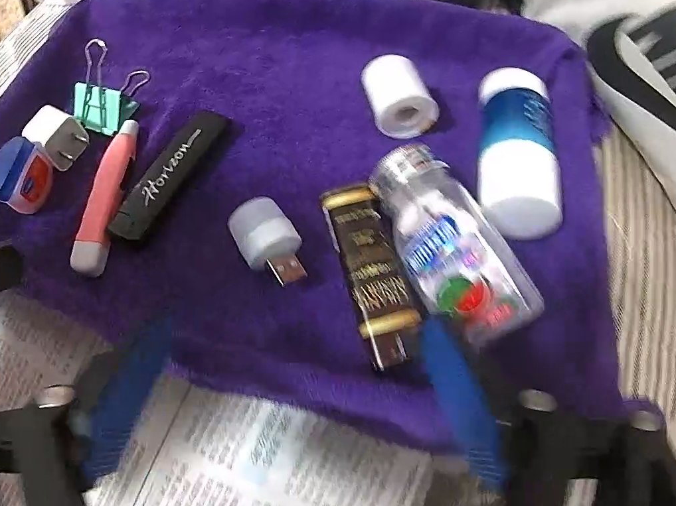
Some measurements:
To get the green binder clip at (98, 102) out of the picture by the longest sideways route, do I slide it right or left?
right
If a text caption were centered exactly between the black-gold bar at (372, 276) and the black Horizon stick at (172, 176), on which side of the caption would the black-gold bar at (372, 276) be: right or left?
right
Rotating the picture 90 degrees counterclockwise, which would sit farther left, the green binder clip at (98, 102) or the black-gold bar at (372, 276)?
the green binder clip
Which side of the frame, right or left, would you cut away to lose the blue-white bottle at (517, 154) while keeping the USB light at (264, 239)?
right
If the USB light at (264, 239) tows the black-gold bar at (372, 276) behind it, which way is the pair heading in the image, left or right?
left
